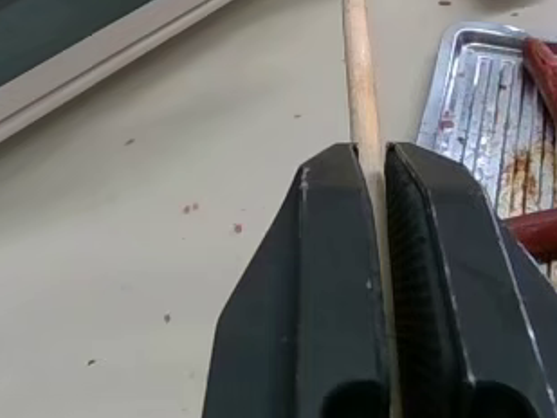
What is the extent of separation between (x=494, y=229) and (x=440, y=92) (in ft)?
0.99

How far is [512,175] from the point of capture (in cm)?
32.6

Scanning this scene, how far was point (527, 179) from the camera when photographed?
322 mm

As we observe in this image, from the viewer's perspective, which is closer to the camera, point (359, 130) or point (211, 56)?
point (359, 130)

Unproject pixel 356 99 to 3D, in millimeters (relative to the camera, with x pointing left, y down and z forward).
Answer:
(-12, -18, 116)

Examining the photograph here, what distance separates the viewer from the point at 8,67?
33.2 cm

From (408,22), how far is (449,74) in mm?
63

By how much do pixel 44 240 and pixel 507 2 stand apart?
0.30m

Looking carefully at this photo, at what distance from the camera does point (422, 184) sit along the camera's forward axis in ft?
0.26

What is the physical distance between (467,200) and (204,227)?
26.8 cm

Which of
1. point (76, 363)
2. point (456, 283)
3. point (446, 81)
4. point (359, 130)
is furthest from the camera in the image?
point (446, 81)

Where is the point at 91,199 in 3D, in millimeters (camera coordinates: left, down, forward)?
(93, -5, 357)

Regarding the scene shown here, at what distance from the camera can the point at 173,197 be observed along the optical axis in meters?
0.35

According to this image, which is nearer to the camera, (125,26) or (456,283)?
(456,283)

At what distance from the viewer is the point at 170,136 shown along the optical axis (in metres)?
0.38

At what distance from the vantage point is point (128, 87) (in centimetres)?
40.2

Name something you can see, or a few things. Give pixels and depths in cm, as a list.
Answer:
- wooden skewer (357, 60): 12.6 cm

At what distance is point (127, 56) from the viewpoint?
37.3cm
